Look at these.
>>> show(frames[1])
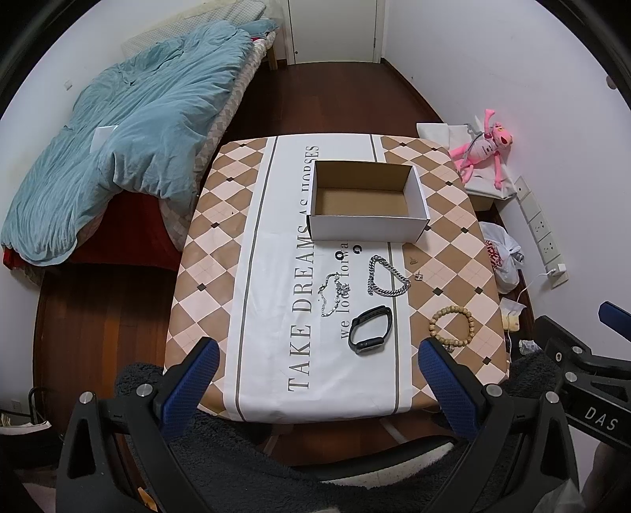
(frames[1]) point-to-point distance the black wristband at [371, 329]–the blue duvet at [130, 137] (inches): 24.0
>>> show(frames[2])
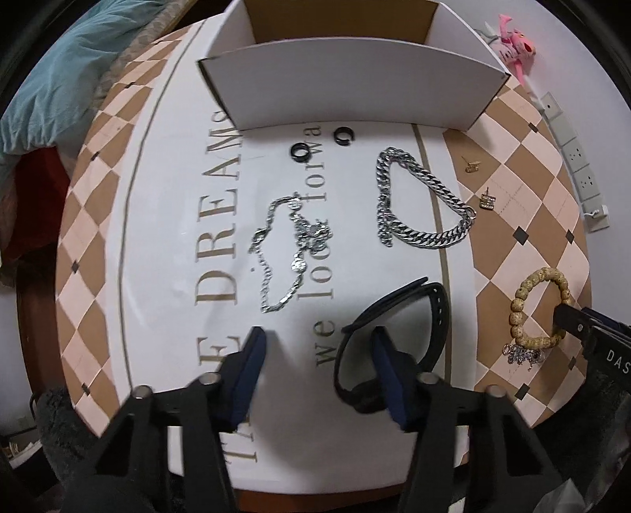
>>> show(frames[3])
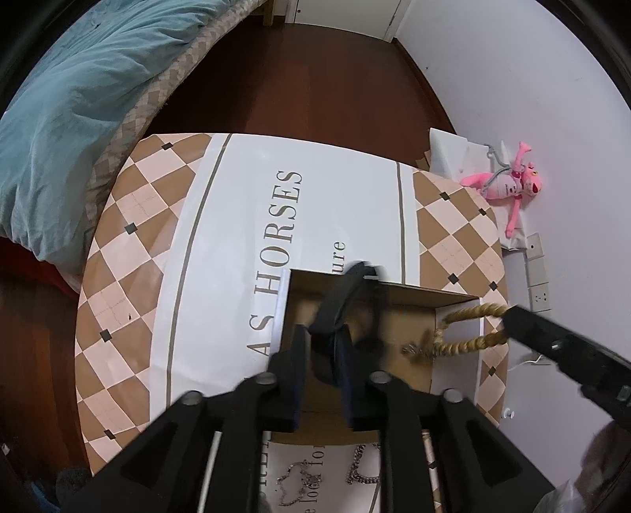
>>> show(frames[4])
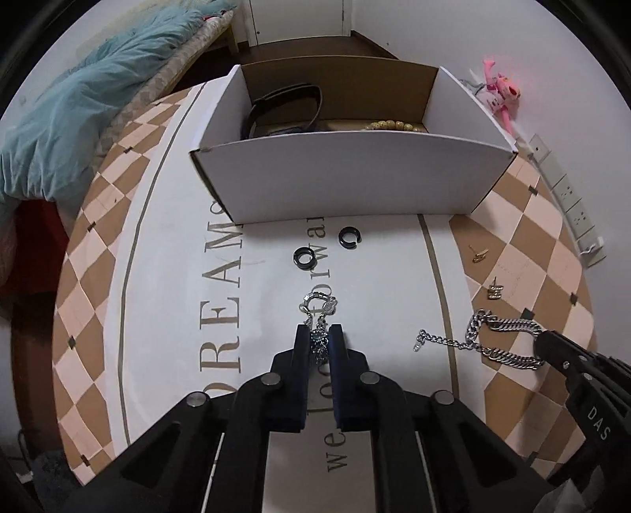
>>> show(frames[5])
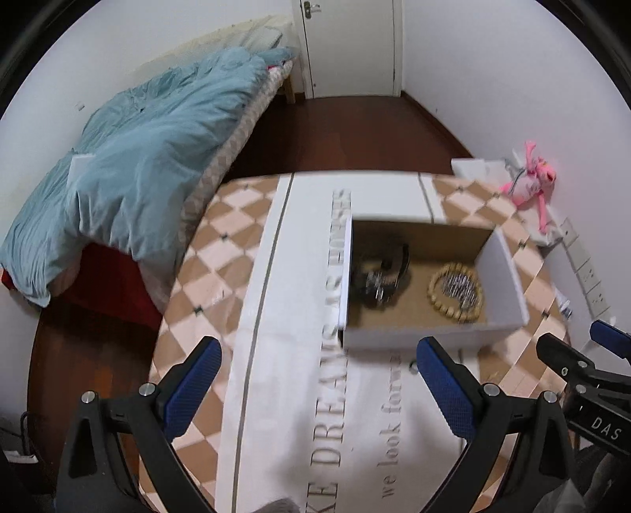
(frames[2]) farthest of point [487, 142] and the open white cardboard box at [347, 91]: point [487, 142]
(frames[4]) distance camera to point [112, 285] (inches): 5.8
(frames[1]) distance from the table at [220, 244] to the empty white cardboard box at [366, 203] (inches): 10.8
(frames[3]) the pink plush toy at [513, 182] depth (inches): 22.3
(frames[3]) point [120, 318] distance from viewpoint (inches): 7.3
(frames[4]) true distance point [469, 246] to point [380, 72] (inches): 6.4
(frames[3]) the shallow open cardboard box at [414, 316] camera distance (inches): 9.5
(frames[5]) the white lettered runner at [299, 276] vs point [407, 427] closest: point [407, 427]
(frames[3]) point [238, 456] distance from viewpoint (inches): 1.8
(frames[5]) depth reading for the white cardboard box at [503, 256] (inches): 8.0
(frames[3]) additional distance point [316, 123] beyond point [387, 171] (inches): 23.7
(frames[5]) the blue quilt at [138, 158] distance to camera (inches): 11.6
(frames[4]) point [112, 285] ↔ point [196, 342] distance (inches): 4.0
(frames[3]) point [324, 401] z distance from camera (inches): 8.1
